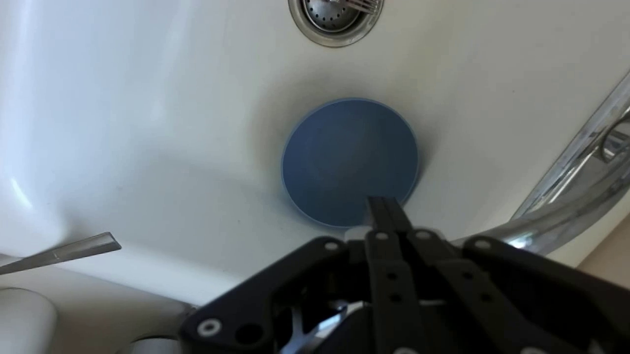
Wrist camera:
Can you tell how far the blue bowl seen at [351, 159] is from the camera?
~0.491 meters
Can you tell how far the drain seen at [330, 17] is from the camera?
~0.437 meters
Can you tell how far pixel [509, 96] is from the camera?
~0.386 meters
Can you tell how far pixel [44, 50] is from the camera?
~0.262 meters
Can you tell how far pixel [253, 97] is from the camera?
~0.461 meters
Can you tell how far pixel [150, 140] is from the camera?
~0.442 meters
